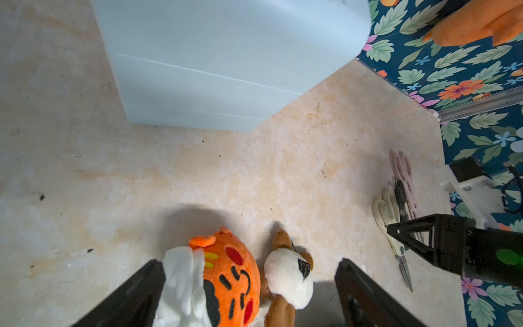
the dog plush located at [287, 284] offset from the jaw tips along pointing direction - 0.06 m
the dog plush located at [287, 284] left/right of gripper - right
